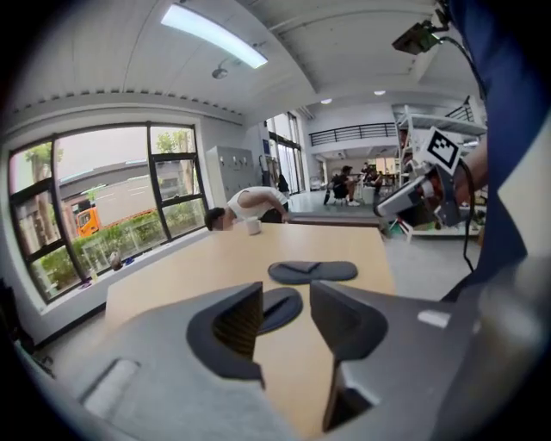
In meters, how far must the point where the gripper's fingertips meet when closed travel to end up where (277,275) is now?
0.28

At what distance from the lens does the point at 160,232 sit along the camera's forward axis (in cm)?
172.9

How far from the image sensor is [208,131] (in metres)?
2.10

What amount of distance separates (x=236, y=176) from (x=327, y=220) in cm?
190.2

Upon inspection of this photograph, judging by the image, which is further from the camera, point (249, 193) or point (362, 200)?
point (362, 200)

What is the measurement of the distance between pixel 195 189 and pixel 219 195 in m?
0.66

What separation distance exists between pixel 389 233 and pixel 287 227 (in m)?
2.11

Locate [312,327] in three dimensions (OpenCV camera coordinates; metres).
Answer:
(0.066, 0.218, 0.207)

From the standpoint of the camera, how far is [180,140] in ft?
6.15

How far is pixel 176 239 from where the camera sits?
196.2 centimetres

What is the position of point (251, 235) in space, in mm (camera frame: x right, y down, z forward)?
(-157, 104, 743)

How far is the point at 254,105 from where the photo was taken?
228.8 cm

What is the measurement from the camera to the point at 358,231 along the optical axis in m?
0.59

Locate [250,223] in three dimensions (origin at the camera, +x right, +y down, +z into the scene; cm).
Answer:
(-15.9, 3.2, 72.9)

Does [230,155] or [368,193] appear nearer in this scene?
[230,155]

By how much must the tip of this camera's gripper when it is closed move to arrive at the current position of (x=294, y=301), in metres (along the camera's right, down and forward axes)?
(0.029, 0.137, 0.152)

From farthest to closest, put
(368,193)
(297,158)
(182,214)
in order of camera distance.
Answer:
(297,158)
(368,193)
(182,214)

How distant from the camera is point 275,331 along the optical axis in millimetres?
210

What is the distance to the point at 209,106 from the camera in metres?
1.89

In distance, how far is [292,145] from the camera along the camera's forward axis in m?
4.95

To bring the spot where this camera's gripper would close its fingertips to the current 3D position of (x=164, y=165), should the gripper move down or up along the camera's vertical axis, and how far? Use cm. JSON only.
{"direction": "up", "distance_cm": 96.4}

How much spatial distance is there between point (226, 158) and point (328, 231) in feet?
7.03

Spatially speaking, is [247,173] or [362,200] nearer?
[247,173]

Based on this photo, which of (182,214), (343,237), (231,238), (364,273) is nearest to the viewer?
(364,273)

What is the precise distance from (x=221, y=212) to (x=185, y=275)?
777 millimetres

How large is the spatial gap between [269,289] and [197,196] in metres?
2.65

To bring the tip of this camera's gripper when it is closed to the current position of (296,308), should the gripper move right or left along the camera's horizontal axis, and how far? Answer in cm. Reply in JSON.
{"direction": "right", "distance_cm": 3.1}
